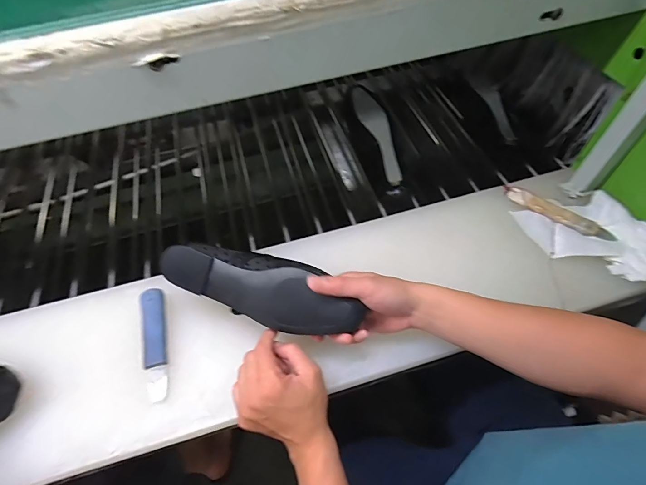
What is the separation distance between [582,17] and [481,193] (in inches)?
10.39

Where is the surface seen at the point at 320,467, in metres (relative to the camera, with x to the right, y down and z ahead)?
(-0.003, 0.249, 0.380)

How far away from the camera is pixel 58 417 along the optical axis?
429 millimetres

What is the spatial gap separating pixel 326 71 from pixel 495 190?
15.69 inches

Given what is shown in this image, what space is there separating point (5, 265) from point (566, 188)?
1463mm

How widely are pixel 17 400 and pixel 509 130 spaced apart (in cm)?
91.0

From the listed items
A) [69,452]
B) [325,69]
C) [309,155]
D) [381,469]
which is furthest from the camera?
[309,155]

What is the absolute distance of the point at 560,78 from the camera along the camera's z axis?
0.652 meters

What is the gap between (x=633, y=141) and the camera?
505mm

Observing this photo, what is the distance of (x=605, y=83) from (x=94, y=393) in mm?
867

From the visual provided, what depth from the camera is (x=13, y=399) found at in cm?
43.3

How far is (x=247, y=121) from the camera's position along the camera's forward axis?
3.816 ft

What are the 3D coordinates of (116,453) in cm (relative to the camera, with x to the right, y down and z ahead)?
(-24.3, 24.9, 40.8)

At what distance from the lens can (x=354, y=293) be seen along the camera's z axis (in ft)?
1.308

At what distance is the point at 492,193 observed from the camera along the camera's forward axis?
60.1cm

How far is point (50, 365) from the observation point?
0.459 m

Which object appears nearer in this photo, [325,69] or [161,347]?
[161,347]

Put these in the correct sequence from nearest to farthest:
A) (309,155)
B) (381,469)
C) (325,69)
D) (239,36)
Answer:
(239,36) < (381,469) < (325,69) < (309,155)

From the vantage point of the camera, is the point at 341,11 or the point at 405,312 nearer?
the point at 341,11

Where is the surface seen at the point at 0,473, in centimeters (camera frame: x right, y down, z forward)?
(-36.9, 26.4, 39.7)

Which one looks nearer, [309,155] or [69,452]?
[69,452]

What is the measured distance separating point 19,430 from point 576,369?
2.125ft

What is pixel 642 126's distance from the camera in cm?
48.6
